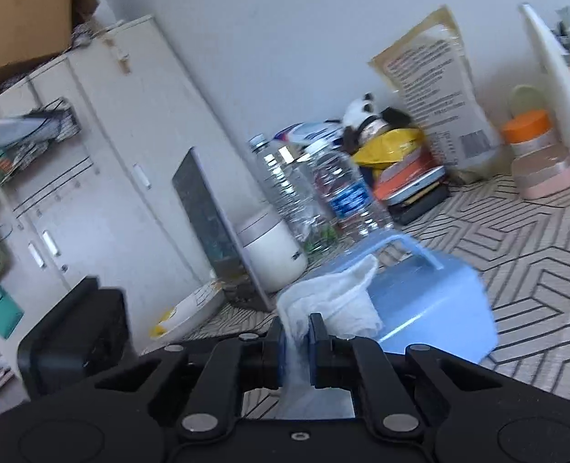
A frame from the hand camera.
Ranking the white cabinet seen at (92,150) and the spot at pixel (373,10) by distance from the camera, which comes out farther?
The white cabinet seen at (92,150).
Ranking the white wipe seen at (334,300) and the spot at pixel (268,359) by distance from the camera, which comes out farther?
The white wipe seen at (334,300).
Ranking the spot at pixel (354,356) and the spot at pixel (401,171) by distance from the camera, which comes out farther?
The spot at pixel (401,171).
Ranking the spot at pixel (121,157) and the spot at pixel (267,35) by distance from the camera, which comes out farther?
The spot at pixel (121,157).
Given 2000 mm, is the spot at pixel (304,59) nearer the camera than that?
Yes.
Report the point-to-point distance between the white cabinet seen at (92,150) and the white wipe seen at (334,300). Measure in mm.
1077 mm.
